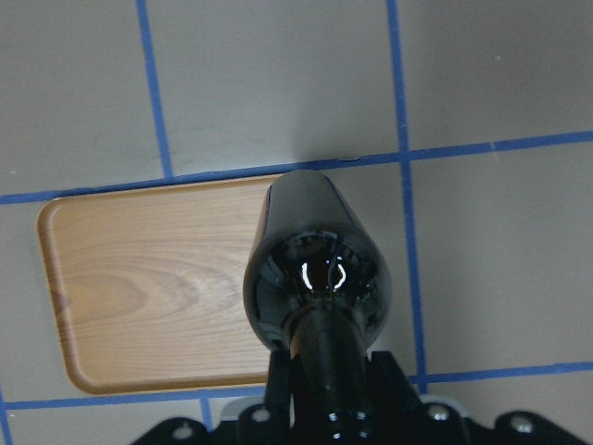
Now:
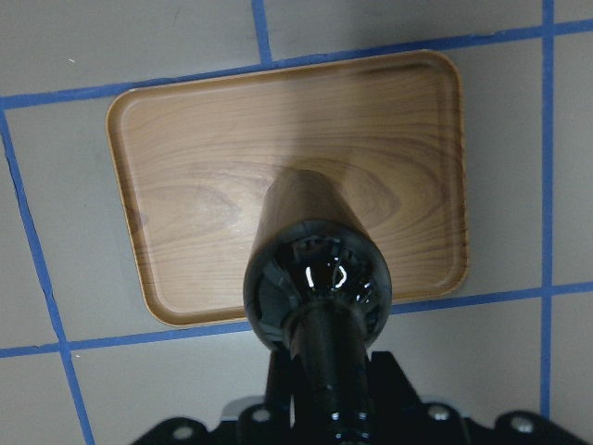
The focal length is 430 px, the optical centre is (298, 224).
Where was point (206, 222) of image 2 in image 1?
[118, 307]
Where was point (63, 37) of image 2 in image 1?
[6, 155]
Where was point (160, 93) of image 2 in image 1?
[82, 200]
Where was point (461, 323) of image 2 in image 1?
hidden
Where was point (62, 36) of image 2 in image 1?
[5, 154]
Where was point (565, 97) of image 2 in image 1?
[424, 211]
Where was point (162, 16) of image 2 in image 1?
[84, 140]
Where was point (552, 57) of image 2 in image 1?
[410, 178]
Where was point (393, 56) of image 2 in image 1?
[273, 175]
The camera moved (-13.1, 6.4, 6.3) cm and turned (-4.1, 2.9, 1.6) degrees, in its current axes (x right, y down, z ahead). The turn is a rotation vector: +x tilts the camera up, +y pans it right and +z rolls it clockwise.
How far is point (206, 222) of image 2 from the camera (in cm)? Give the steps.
Same point in image 1: (118, 307)
Lens distortion: small
Without the rotation = (118, 307) rotated by (4.1, -2.9, -1.6) degrees = (96, 282)
Shift in x = 96 - 206 = -110 px
Pixels from centre = 96 - 298 = -202 px
Depth = (focal length × move right - pixels from centre × move ahead) / shift = (430 × (-13.1) - (-202) × 6.3) / (-110) = (-5633 - (-1272.6)) / (-110) = -4360.4 / (-110) = 39.6 cm
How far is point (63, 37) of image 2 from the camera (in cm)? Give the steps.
Same point in image 1: (6, 155)
Lens distortion: small
Without the rotation = (6, 155) rotated by (4.1, -2.9, -1.6) degrees = (-34, 129)
Shift in x = -34 - 63 = -97 px
Pixels from centre = -34 - 298 = -332 px
Depth = (focal length × move right - pixels from centre × move ahead) / shift = (430 × (-13.1) - (-332) × 6.3) / (-97) = (-5633 - (-2091.6)) / (-97) = -3541.4 / (-97) = 36.5 cm
